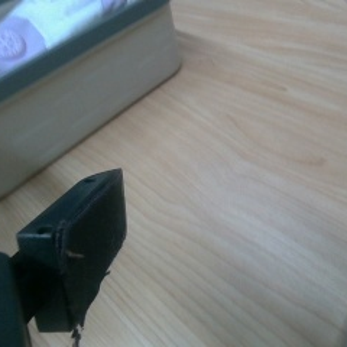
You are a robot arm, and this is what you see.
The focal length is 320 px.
[INFO] nearest pick (point column 141, row 324, point column 74, row 68): point column 141, row 324
[INFO] extra camera distance point column 122, row 64 compared to point column 109, row 302: 3.5 inches
[INFO] point column 344, row 125 range from camera: 9.5 inches
